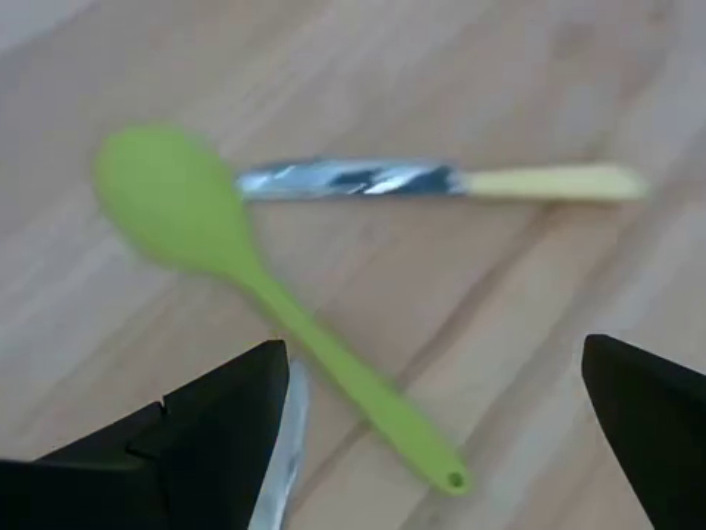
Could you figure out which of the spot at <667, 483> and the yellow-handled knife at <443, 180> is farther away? the yellow-handled knife at <443, 180>
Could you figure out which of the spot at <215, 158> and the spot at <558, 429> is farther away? the spot at <558, 429>
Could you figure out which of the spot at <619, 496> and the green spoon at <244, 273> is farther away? the spot at <619, 496>
